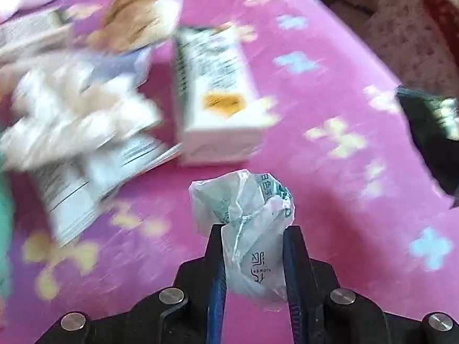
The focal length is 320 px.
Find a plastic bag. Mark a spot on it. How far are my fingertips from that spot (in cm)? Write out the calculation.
Where the fingertips would meet: pixel (255, 243), depth ≈ 13.1 cm
Plastic bag: pixel (254, 208), depth ≈ 12.2 cm
Forward = object depth − fingertip depth = 12.2 − 13.1 = -0.9 cm
Right of the fingertips ≈ 0.0 cm
Down from the fingertips ≈ -1.6 cm
Straight-line distance = √(forward² + right² + down²) = √((-0.9)² + 0.0² + (-1.6)²) = 1.8 cm
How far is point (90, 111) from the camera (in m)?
0.157
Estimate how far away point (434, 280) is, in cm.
19.7
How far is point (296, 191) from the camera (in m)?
0.216
